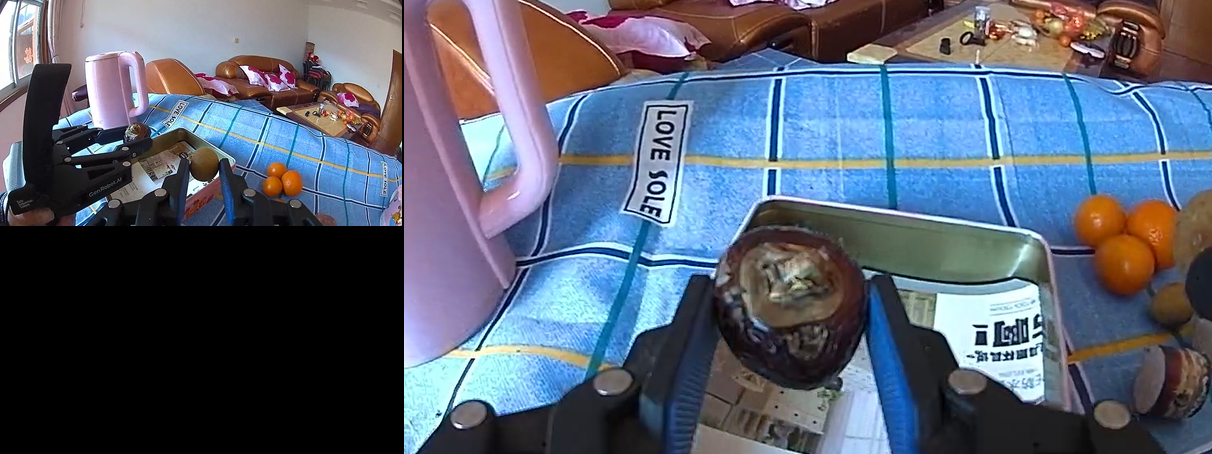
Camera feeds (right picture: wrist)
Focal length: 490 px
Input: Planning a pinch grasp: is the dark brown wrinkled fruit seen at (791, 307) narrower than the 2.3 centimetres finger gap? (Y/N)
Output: N
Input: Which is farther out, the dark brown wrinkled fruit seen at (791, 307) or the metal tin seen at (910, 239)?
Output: metal tin
